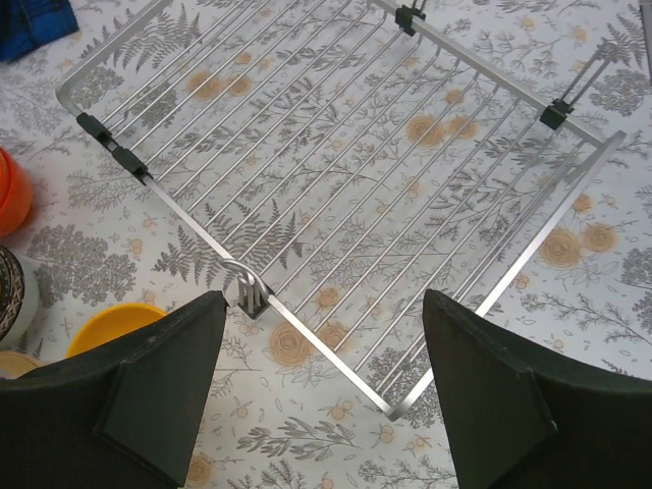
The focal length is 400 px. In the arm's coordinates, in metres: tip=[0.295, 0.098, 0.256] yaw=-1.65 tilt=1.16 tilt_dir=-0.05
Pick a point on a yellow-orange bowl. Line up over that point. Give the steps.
Yellow-orange bowl: at (118, 320)
Going straight down, the gripper lands at: (345, 342)
Offset right in the picture ~ -0.200 m
Offset up in the picture ~ 0.016 m
Picture right, in the arm's axes = (cos(yaw), sin(yaw)) = (cos(-1.65), sin(-1.65)) = (-0.079, -0.997)
Picture up, in the arm's axes = (-sin(yaw), cos(yaw)) = (0.997, -0.079)
Move = offset right * picture right + offset up * picture up = -0.200 * (-0.079, -0.997) + 0.016 * (0.997, -0.079) = (0.032, 0.198) m
New position = tip + move = (0.295, 0.098) + (0.032, 0.198) = (0.327, 0.296) m
Length of the move = sqrt(0.032**2 + 0.198**2) = 0.201 m
Lined up before the move (within 0.02 m)? 0.201 >= 0.02, so no
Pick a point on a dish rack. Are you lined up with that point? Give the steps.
Dish rack: at (357, 163)
Going straight down, the gripper lands at: (345, 342)
Offset right in the picture ~ 0.014 m
Offset up in the picture ~ 0.187 m
Picture right, in the arm's axes = (cos(yaw), sin(yaw)) = (cos(-1.65), sin(-1.65)) = (-0.079, -0.997)
Picture up, in the arm's axes = (-sin(yaw), cos(yaw)) = (0.997, -0.079)
Move = offset right * picture right + offset up * picture up = 0.014 * (-0.079, -0.997) + 0.187 * (0.997, -0.079) = (0.185, -0.029) m
New position = tip + move = (0.295, 0.098) + (0.185, -0.029) = (0.480, 0.069) m
Length of the move = sqrt(0.185**2 + (-0.029)**2) = 0.187 m
Lined up (within 0.02 m)? 0.187 >= 0.02, so no
